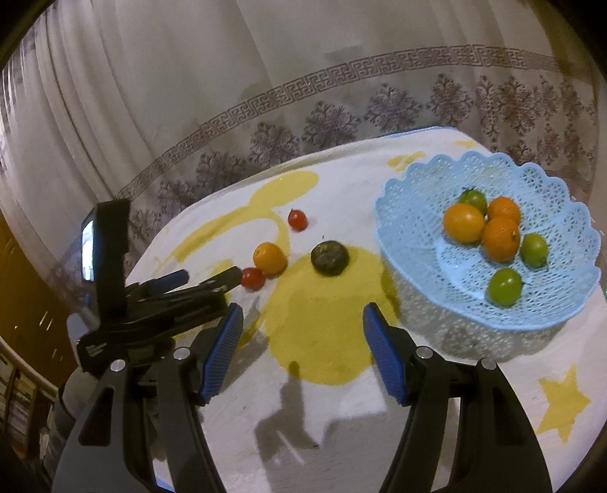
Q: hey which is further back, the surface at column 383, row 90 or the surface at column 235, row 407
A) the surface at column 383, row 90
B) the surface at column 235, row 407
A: A) the surface at column 383, row 90
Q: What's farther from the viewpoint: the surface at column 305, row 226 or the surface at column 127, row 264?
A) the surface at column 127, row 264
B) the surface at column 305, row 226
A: A) the surface at column 127, row 264
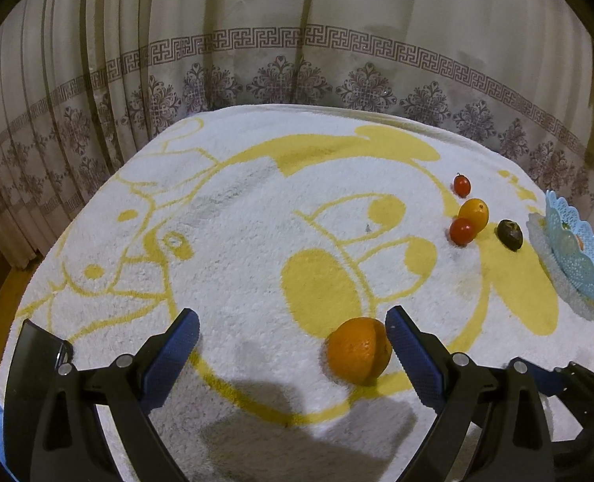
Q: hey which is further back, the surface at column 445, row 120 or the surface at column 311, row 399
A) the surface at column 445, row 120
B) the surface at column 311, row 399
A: A) the surface at column 445, row 120
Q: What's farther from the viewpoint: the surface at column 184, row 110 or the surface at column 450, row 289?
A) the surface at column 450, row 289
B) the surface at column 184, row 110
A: B) the surface at column 184, row 110
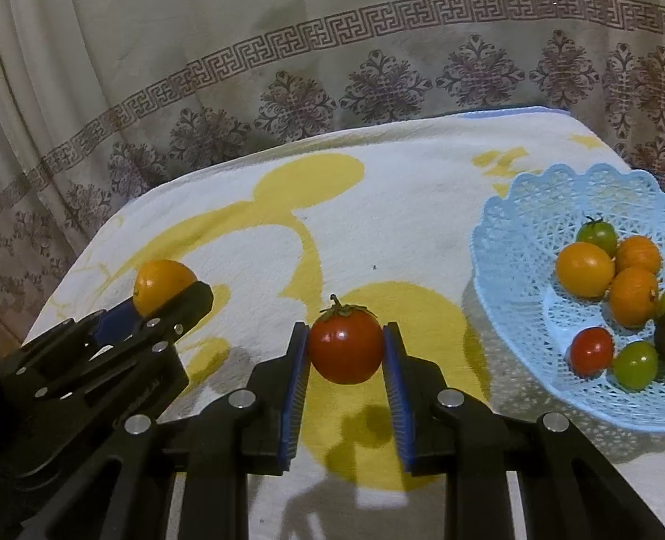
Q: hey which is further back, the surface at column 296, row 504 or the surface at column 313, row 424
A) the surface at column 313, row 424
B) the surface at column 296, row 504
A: A) the surface at column 313, row 424
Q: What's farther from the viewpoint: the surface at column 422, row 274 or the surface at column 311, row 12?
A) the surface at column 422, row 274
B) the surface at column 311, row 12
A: B) the surface at column 311, row 12
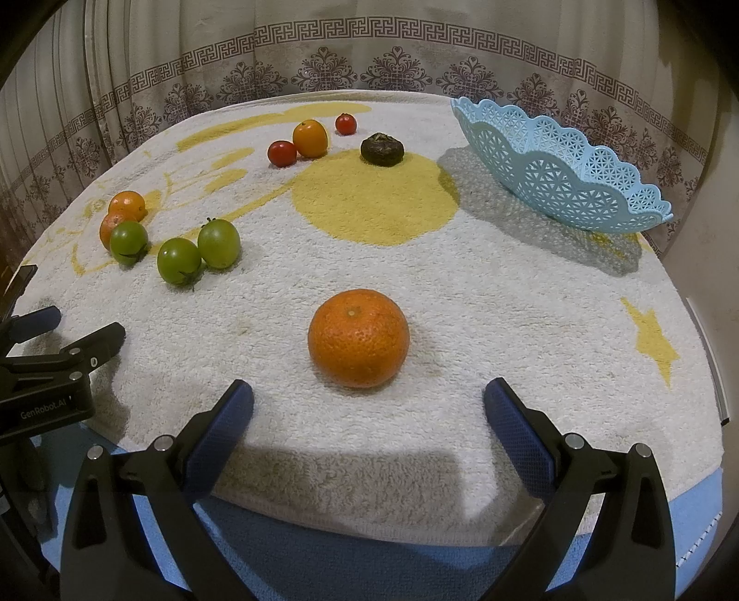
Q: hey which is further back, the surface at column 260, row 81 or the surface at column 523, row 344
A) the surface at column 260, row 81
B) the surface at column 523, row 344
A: A) the surface at column 260, row 81
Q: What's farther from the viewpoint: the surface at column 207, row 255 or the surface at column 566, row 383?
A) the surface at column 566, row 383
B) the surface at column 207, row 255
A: B) the surface at column 207, row 255
